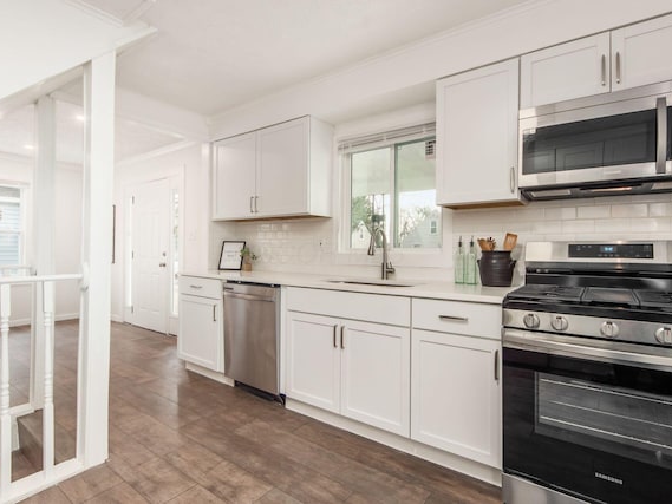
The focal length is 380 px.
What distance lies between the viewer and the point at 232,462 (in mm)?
2031

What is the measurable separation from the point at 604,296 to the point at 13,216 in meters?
6.99

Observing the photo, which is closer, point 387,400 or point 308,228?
point 387,400

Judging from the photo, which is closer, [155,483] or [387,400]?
[155,483]

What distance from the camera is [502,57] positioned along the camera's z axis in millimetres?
2144

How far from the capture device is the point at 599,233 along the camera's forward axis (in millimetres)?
2126

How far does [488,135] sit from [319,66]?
138 cm

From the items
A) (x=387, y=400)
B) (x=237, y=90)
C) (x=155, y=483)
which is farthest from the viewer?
(x=237, y=90)

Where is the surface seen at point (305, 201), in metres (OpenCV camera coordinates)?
(-0.25, -0.42, 3.09)

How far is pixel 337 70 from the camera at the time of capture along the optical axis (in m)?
2.85

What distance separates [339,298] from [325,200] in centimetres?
113

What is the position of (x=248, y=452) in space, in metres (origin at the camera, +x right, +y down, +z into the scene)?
(-0.50, 1.14, 2.12)

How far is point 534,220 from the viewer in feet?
7.63

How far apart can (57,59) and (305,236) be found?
214cm

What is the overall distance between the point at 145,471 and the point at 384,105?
2.78 metres

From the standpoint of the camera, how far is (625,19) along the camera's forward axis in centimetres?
183

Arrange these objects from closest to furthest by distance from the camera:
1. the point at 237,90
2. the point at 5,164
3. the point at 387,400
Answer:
the point at 387,400 → the point at 237,90 → the point at 5,164

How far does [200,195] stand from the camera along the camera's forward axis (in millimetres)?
4037

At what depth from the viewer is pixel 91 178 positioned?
6.59ft

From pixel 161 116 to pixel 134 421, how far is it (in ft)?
8.67

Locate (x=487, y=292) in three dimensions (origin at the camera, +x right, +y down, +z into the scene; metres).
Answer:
(0.82, 0.22, 2.06)

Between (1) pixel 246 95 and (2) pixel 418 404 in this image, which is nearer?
(2) pixel 418 404

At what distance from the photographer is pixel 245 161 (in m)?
3.54
